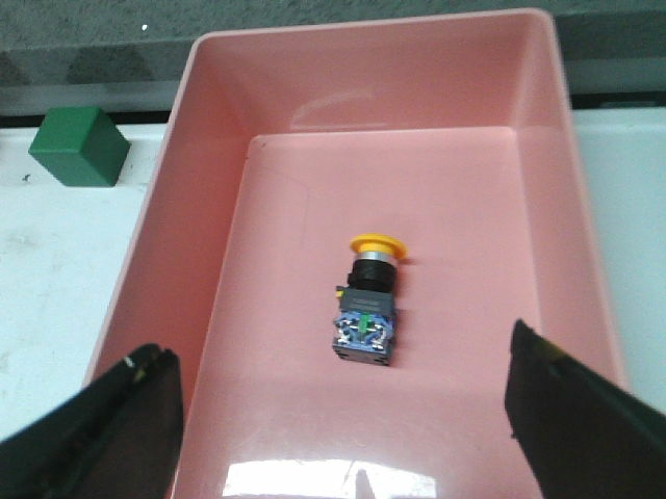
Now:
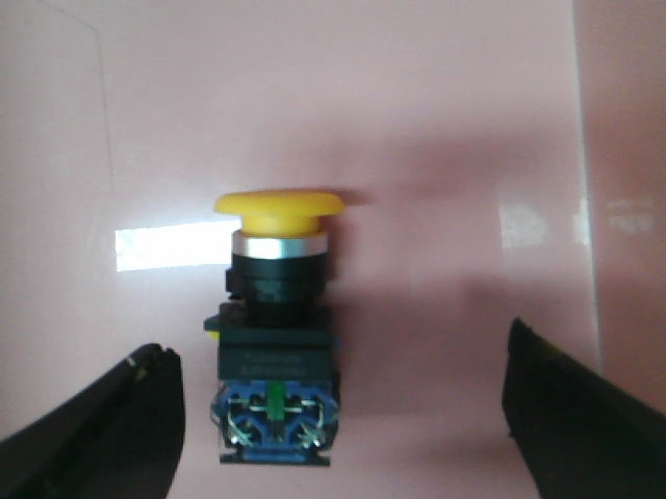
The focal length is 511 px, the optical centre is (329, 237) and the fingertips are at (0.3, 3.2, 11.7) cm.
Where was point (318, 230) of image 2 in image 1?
[395, 257]
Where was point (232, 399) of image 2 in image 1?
[342, 320]
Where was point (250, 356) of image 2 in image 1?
[355, 300]
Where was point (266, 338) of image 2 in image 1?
[363, 294]
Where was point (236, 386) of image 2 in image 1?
[346, 313]
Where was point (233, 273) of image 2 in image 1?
[352, 273]
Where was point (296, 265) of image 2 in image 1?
[381, 263]
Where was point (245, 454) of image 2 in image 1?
[344, 346]
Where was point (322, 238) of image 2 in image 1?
[395, 261]
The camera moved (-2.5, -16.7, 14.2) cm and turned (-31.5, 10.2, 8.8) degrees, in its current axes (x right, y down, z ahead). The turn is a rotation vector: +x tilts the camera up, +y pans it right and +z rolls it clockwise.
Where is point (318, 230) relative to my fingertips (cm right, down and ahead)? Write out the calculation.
In image 1: (395, 257)
Lens distortion: small
Without the rotation = (395, 257) rotated by (31.5, -10.2, -8.8) degrees = (283, -53)
Parallax in y = -53 - 230 = -283 px
Pixels from centre = -53 - 237 = -290 px
Depth = (focal length · move down - pixels from centre · move ahead) / parallax = (511 · (-16.7) - (-290) · 14.2) / (-283) = (-8533.7 - (-4118)) / (-283) = -4415.7 / (-283) = 15.6 cm
Right of the camera = (x - centre x) · depth / focal length = (318 - 329) · 15.6 / 511 = -0.3 cm
Down from the camera = (y - centre y) · depth / focal length = (230 - 237) · 15.6 / 511 = -0.2 cm
From the fingertips = (right, down, depth) - fingertips = (-0.3, -0.2, 15.6) - (0.3, 3.2, 11.7) = (-0.6, -3.4, 3.9) cm
Between the fingers? no
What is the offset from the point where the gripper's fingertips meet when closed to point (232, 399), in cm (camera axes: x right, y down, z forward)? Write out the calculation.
In image 1: (342, 320)
Lens distortion: small
Without the rotation = (342, 320) rotated by (31.5, -10.2, -8.8) degrees = (236, 32)
Parallax in y = 32 - 399 = -367 px
Pixels from centre = 32 - 237 = -205 px
Depth = (focal length · move down - pixels from centre · move ahead) / parallax = (511 · (-16.7) - (-205) · 14.2) / (-367) = (-8533.7 - (-2911)) / (-367) = -5622.7 / (-367) = 15.3 cm
Right of the camera = (x - centre x) · depth / focal length = (232 - 329) · 15.3 / 511 = -2.9 cm
Down from the camera = (y - centre y) · depth / focal length = (399 - 237) · 15.3 / 511 = 4.9 cm
From the fingertips = (right, down, depth) - fingertips = (-2.9, 4.9, 15.3) - (0.3, 3.2, 11.7) = (-3.2, 1.7, 3.6) cm
Between the fingers? no
